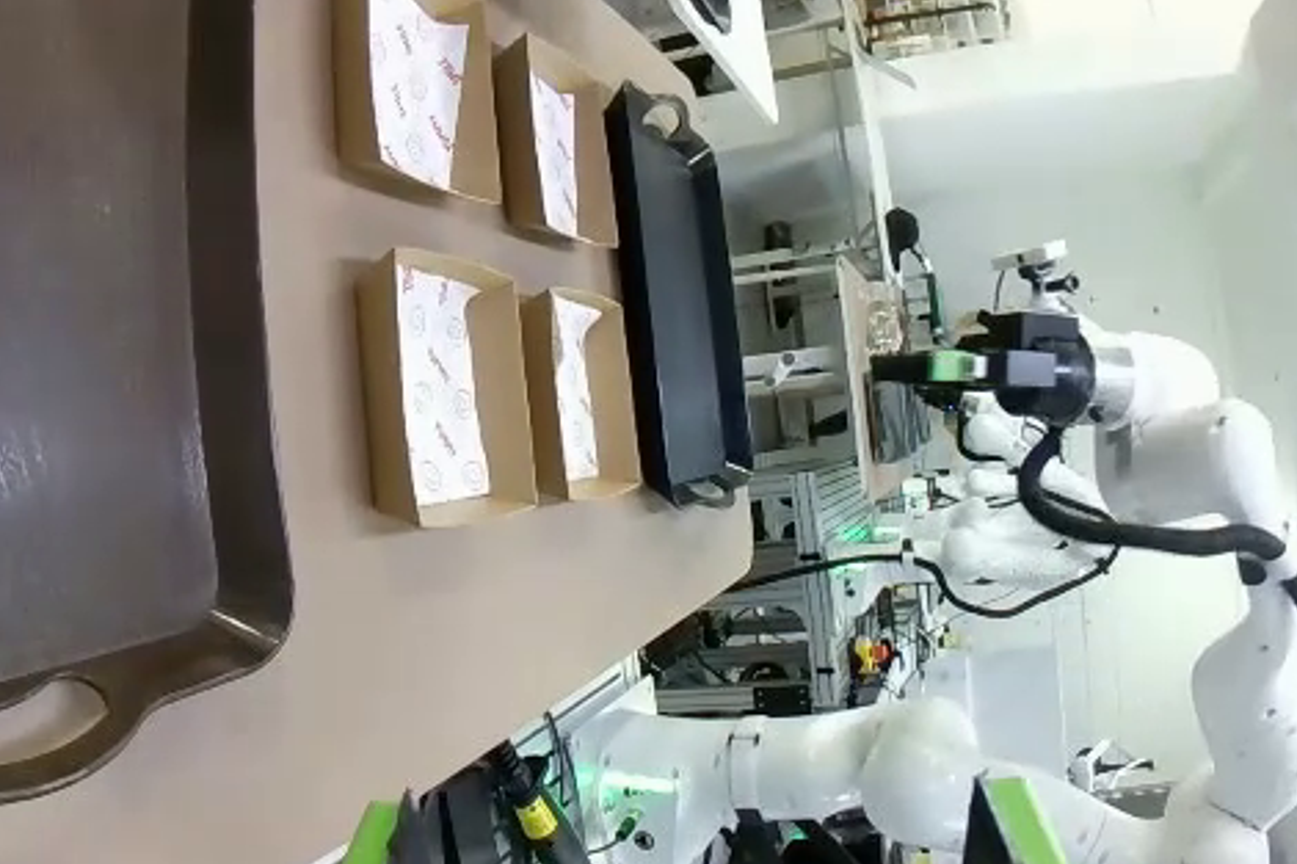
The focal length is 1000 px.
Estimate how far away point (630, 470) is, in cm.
82.7
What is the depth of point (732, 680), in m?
2.64
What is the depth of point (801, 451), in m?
2.66
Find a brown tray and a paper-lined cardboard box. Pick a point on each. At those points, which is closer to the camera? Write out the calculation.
Brown tray: pixel (42, 484), depth ≈ 29.8 cm
Paper-lined cardboard box: pixel (409, 489), depth ≈ 49.9 cm
Depths: 29.8 < 49.9
Closer to the camera: brown tray
